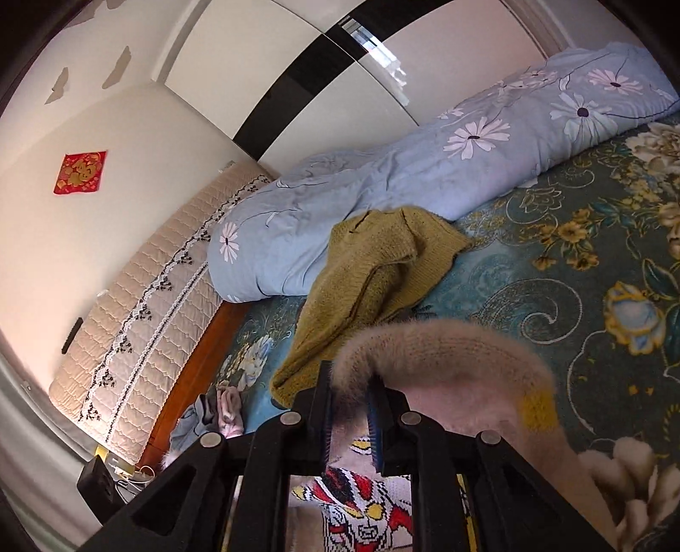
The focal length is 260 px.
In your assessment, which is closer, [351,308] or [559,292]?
[559,292]

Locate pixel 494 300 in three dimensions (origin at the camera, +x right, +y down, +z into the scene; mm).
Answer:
(188, 3, 286)

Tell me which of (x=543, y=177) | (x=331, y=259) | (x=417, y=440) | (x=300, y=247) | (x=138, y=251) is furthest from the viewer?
(x=138, y=251)

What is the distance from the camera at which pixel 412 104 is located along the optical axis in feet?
4.022

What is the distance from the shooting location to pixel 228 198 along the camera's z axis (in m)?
1.322

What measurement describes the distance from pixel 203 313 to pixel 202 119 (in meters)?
1.721

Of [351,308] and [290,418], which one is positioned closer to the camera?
[290,418]

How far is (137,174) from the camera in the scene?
3.512 feet

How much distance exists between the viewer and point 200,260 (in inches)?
42.82

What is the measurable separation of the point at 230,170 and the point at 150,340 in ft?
3.976

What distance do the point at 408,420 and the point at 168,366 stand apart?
3.552ft

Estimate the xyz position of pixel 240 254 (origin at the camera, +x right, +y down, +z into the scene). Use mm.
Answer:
(-390, -165, 909)

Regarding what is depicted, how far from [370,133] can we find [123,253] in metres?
1.628

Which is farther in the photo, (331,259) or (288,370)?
(331,259)

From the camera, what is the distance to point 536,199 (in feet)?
1.030

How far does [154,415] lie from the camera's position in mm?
728

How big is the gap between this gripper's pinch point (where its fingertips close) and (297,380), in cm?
24.3

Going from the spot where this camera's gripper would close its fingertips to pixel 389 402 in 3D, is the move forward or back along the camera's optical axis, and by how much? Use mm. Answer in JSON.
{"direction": "back", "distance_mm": 45}

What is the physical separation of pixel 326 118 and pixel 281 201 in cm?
101.6

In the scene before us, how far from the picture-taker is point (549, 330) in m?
0.206

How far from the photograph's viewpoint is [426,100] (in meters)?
1.177

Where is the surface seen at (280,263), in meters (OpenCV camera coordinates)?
(-0.204, -0.111, 0.803)

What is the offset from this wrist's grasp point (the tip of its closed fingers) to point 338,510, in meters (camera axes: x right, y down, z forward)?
(-0.008, 0.203, 0.091)

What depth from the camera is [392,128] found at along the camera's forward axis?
138.9 centimetres

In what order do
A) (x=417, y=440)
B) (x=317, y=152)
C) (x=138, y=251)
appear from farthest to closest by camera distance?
(x=317, y=152), (x=138, y=251), (x=417, y=440)

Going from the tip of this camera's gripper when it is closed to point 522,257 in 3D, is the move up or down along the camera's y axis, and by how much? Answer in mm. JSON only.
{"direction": "up", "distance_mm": 92}

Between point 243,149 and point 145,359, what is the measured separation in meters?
1.730
